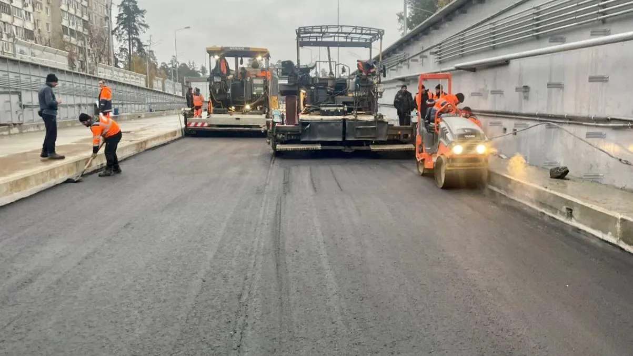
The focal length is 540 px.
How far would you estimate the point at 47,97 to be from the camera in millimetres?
10922

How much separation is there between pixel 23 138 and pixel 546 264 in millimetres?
16221

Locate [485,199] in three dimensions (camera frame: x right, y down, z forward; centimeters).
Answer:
(263, 33, 848)

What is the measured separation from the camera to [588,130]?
846 centimetres

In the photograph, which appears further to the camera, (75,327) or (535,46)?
(535,46)

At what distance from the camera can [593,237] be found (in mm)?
6168

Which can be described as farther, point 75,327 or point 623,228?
point 623,228

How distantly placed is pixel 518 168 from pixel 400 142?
4.66 metres

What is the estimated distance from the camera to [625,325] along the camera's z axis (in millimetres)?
3809

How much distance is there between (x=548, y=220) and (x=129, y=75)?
148 feet

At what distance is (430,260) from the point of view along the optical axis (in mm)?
5246

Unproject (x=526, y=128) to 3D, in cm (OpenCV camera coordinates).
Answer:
(401, -94, 1038)

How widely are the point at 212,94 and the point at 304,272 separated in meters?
17.8

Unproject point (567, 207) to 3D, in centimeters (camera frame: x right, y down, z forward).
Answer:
(315, 37, 684)

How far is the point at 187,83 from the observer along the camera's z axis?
22609 millimetres

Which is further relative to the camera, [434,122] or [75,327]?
[434,122]

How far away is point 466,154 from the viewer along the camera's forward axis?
887cm

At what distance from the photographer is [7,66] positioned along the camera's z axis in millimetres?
18234

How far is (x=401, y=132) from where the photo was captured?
13883 mm

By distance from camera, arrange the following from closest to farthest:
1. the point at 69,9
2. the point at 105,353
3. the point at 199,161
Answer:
the point at 105,353 → the point at 199,161 → the point at 69,9

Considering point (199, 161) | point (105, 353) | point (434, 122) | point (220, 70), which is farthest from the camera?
point (220, 70)

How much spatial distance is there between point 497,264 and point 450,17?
1363cm

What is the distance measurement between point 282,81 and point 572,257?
49.2 feet
